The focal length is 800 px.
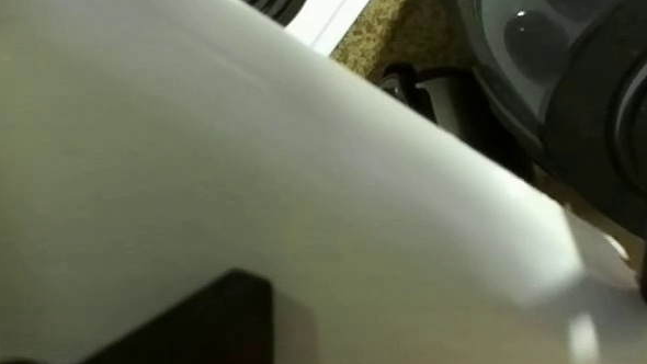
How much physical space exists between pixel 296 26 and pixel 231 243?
685mm

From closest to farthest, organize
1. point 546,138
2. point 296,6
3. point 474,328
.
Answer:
point 474,328 → point 546,138 → point 296,6

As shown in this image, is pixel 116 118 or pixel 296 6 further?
pixel 296 6

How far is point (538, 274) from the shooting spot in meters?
0.149

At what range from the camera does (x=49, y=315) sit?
136 millimetres

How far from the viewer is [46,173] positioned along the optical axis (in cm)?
12.6

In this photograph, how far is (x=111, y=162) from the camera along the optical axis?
126 millimetres

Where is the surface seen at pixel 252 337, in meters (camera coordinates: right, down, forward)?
(-0.011, 0.025, 0.128)

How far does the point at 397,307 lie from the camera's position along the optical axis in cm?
14.3

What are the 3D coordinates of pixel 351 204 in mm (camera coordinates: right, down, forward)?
(5, 4, 136)

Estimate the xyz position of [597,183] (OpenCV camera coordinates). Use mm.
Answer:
(191, 1, 574)

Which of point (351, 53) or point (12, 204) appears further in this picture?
point (351, 53)

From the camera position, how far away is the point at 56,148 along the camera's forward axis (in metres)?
0.124

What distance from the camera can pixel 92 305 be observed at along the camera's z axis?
13.7 cm

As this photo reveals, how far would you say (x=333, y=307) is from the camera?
14.2cm

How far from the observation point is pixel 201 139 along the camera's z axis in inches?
5.01

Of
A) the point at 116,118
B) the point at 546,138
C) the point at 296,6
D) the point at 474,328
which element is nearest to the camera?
the point at 116,118

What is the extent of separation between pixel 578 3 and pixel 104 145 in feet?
1.833

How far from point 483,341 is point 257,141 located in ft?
0.184

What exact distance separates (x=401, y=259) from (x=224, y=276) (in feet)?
0.102

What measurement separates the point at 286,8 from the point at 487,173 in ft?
2.168

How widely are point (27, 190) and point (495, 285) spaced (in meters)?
0.082
